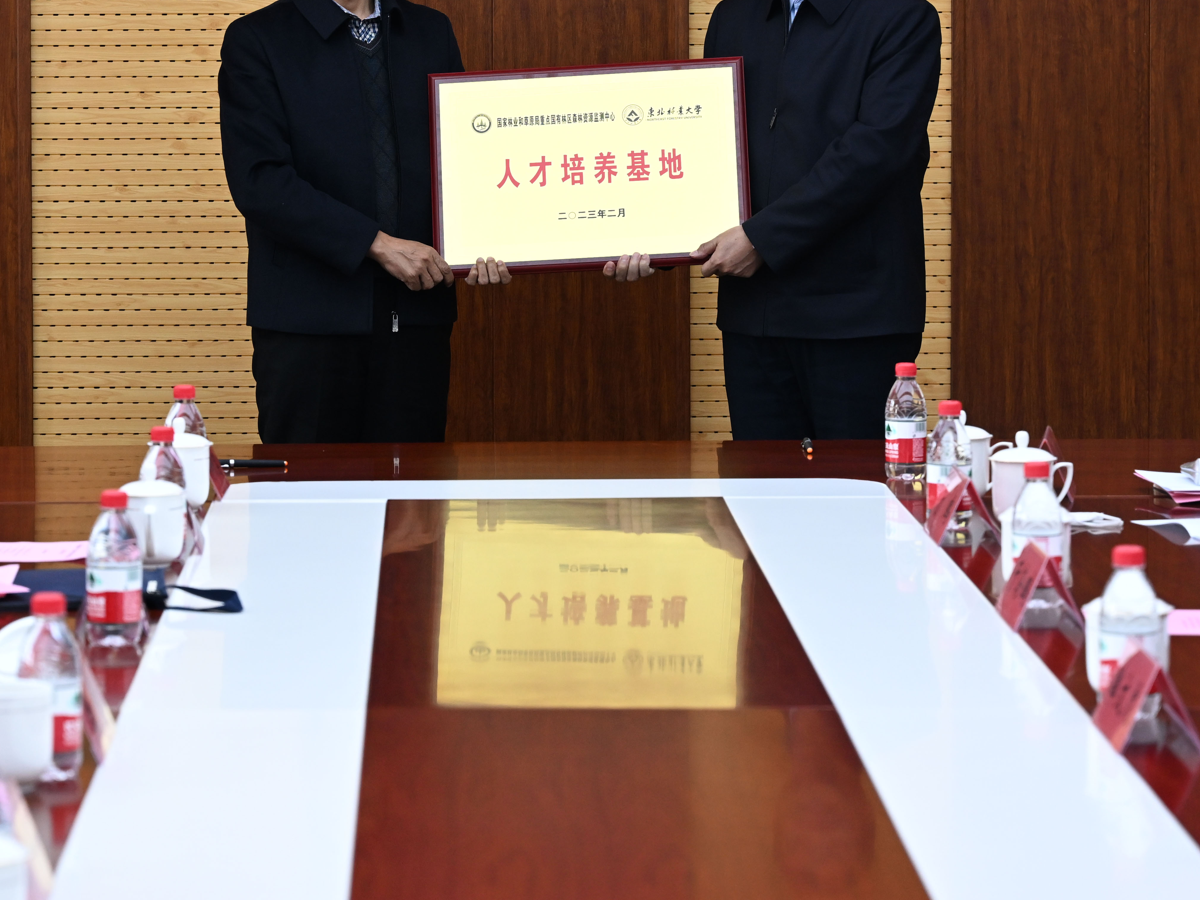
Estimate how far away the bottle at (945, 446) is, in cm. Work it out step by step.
Endpoints: (938, 403), (938, 498)
Real span ≈ 13.1 cm
Span in the image = 498 − 403 = 95 px
Focal length ≈ 4750 px
Depth = focal length × real span ÷ span in the image = 4750 × 13.1 ÷ 95 = 655.0 cm
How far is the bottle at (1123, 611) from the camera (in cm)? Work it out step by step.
Endpoints: (1139, 545), (1100, 695)
Real span ≈ 15.8 cm
Span in the image = √((1139 − 1100)² + (695 − 545)²) = 155 px
Depth = focal length × real span ÷ span in the image = 4750 × 15.8 ÷ 155 = 484.2 cm
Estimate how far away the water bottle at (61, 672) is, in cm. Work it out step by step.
Endpoints: (46, 591), (55, 782)
Real span ≈ 18.4 cm
Span in the image = √((55 − 46)² + (782 − 591)²) = 191 px
Depth = focal length × real span ÷ span in the image = 4750 × 18.4 ÷ 191 = 457.6 cm
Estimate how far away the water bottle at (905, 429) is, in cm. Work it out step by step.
Endpoints: (905, 362), (905, 497)
Real span ≈ 20.1 cm
Span in the image = 497 − 362 = 135 px
Depth = focal length × real span ÷ span in the image = 4750 × 20.1 ÷ 135 = 707.2 cm
